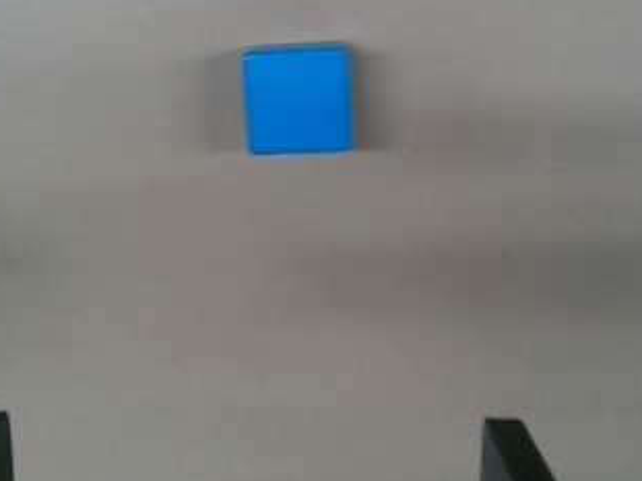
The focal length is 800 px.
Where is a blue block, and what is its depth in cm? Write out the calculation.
Position in the image: (296, 85)
Opposite edges: (295, 44), (299, 153)
Apparent span = √((299 − 295)² + (153 − 44)²) = 109 px
Real span ≈ 5.2 cm
Depth = focal length × real span ÷ apparent span = 800 × 5.2 ÷ 109 = 38.2 cm
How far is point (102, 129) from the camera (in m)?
0.434
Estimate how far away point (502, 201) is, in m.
0.438
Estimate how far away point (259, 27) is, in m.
0.420
